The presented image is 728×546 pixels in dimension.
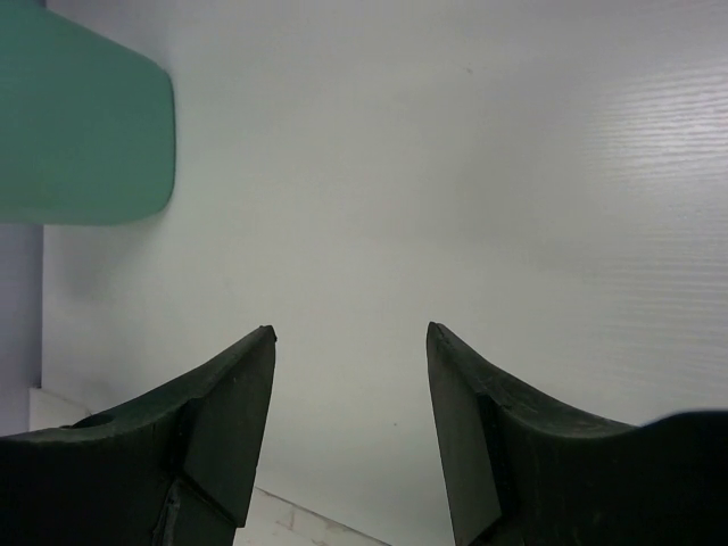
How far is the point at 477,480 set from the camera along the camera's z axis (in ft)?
0.276

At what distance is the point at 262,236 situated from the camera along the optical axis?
41.2cm

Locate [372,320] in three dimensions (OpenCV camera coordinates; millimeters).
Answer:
(5, 34, 347)

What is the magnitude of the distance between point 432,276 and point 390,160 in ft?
0.306

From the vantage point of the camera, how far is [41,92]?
378mm

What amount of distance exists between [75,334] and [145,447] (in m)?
0.671

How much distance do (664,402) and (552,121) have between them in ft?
0.570

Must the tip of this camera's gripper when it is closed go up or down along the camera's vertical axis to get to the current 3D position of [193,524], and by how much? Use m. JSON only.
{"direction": "down", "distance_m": 0.026}

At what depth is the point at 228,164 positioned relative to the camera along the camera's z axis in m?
0.438

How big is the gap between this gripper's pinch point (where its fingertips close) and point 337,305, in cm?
21.7

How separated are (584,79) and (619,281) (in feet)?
0.397

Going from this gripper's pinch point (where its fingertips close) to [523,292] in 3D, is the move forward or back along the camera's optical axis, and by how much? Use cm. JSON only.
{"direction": "forward", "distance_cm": 13.5}

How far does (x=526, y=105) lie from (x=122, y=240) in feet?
1.590

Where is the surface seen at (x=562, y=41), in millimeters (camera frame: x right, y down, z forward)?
(119, -142, 270)

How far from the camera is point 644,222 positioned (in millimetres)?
247

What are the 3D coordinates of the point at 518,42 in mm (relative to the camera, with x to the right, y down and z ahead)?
(97, -149, 285)

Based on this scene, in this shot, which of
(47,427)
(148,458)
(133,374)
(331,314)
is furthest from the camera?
(47,427)

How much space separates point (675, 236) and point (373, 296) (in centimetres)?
19.6

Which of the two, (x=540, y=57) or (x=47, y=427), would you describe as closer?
(x=540, y=57)

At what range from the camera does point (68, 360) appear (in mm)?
630

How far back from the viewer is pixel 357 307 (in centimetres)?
35.4

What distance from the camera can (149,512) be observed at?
65mm

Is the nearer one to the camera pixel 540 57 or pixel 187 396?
pixel 187 396

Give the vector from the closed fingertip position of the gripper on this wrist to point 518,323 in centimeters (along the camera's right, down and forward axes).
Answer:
(10.2, 1.1, 13.7)

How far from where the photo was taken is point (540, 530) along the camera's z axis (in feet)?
0.199

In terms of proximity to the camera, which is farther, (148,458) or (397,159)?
(397,159)

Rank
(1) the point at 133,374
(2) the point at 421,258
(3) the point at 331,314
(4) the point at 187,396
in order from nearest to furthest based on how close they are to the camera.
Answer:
1. (4) the point at 187,396
2. (2) the point at 421,258
3. (3) the point at 331,314
4. (1) the point at 133,374
